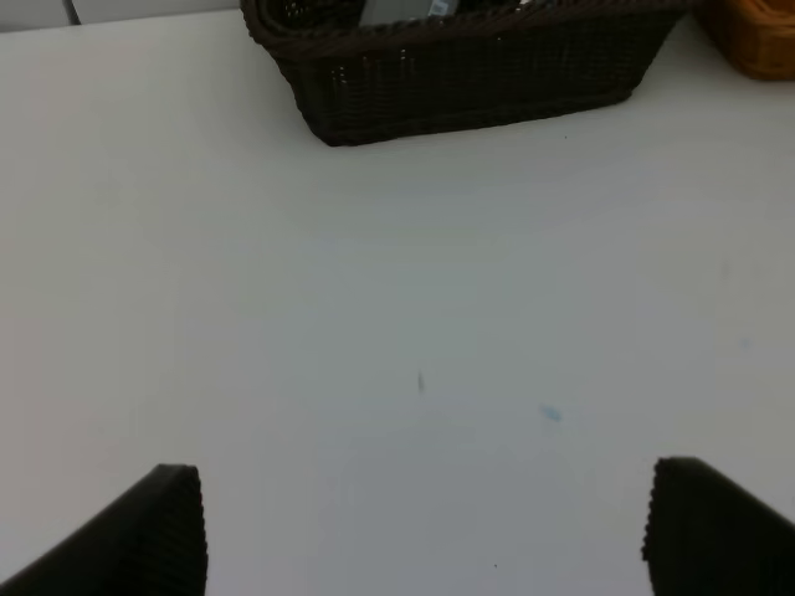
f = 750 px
<question>Determine if the end effector, advanced 0.3m along its pointing direction, would still be short of the dark basket at x=503, y=61. True or false?</question>
<answer>true</answer>
<question>Lining up with the dark basket at x=503, y=61 — what's the left/right and up/down move for the gripper? Measure in m. A rough figure will do.</question>
<answer>0.07m to the right, 0.03m up</answer>
